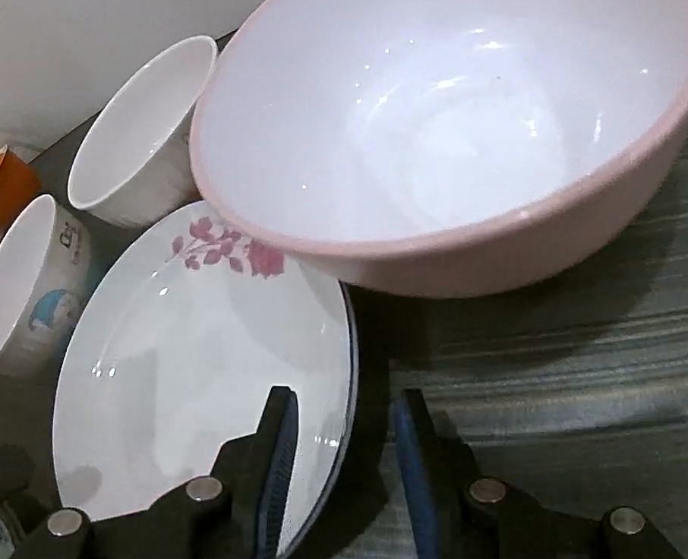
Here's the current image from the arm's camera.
**Estimate depth: the pink bowl seen at x=451, y=101.
[A] 97 millimeters
[B] 169 millimeters**
[B] 169 millimeters

**How much is the distance from point x=165, y=371 to the pink bowl seen at x=451, y=101?
[A] 165 millimeters
[B] 40 millimeters
[C] 82 millimeters**
[A] 165 millimeters

**So is point x=582, y=313 further from the camera than 200 millimeters, would you say?
[A] No
[B] Yes**
[A] No

**How much distance separates the camera from point x=298, y=330?
[A] 77 millimeters
[B] 36 millimeters
[C] 165 millimeters**
[C] 165 millimeters

**Is point x=687, y=152 or is point x=182, y=199 the farther one from the camera?
[A] point x=687, y=152
[B] point x=182, y=199**
[B] point x=182, y=199

**Looking at this photo, what's the depth of point x=165, y=371?
[A] 197 millimeters
[B] 367 millimeters
[C] 106 millimeters
[D] 682 millimeters**
[A] 197 millimeters

**What is the depth value of point x=105, y=390?
[A] 436 millimeters
[B] 206 millimeters**
[B] 206 millimeters

